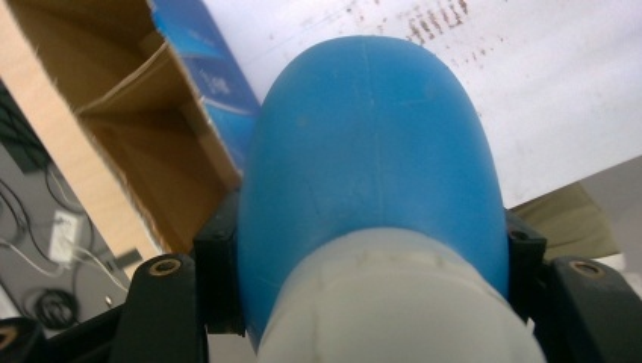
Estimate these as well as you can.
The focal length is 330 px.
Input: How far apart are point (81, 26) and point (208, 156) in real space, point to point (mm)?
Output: ~180 millimeters
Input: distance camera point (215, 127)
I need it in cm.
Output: ~24.6 centimeters
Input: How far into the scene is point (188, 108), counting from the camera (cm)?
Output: ~40.8 centimeters
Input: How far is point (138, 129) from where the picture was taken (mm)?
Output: ~316 millimeters
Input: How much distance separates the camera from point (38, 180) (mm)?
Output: ~1183 millimeters
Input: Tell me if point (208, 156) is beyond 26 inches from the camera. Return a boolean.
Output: False
